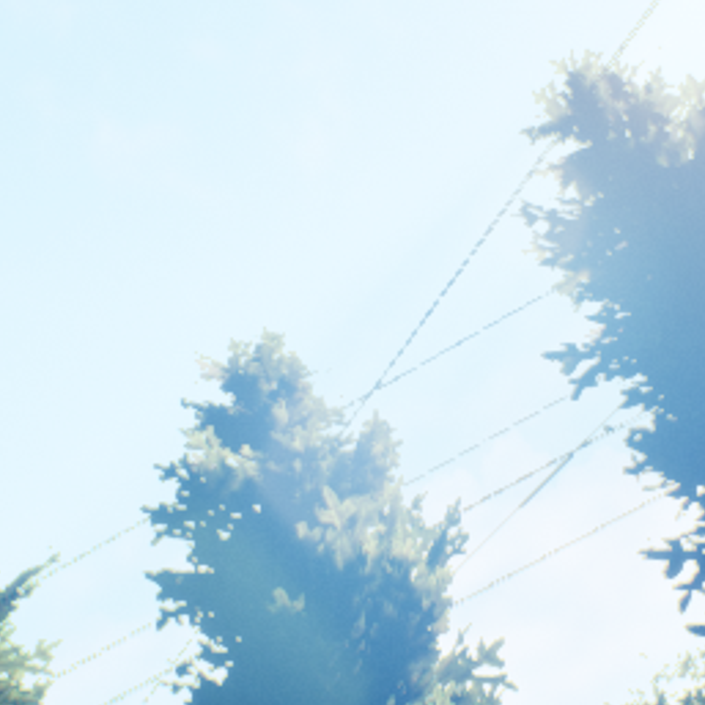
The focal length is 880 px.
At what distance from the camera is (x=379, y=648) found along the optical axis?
9.21 m

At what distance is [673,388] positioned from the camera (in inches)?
327

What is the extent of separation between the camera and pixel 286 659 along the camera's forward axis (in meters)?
8.68

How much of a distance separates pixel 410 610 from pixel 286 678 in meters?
1.34

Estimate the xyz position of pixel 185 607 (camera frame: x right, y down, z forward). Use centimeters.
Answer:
(-159, 251, 902)

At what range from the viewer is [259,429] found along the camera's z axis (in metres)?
10.9

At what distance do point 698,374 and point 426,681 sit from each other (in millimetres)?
4150

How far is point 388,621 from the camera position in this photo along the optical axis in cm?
897

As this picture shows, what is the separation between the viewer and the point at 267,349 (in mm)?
11197

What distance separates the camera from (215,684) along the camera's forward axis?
8.36 m

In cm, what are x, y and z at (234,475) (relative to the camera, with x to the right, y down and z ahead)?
(-125, 136, 999)

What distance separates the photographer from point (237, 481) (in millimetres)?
9755

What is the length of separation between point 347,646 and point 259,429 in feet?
10.6

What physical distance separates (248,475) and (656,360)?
4.49 m

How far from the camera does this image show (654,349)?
8214mm

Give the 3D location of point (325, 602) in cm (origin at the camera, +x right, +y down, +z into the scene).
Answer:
(-22, 242, 870)

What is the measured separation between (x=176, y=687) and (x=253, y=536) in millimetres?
1810
